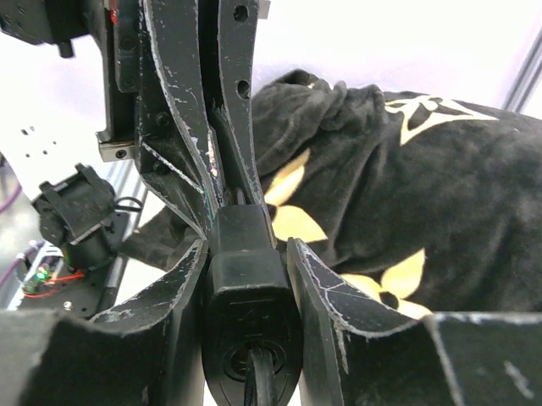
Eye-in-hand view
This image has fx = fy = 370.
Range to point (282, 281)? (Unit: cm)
9.6 cm.

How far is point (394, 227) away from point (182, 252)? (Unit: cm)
27.3 cm.

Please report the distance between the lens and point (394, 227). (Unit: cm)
42.3 cm.

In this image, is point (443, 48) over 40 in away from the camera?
No.

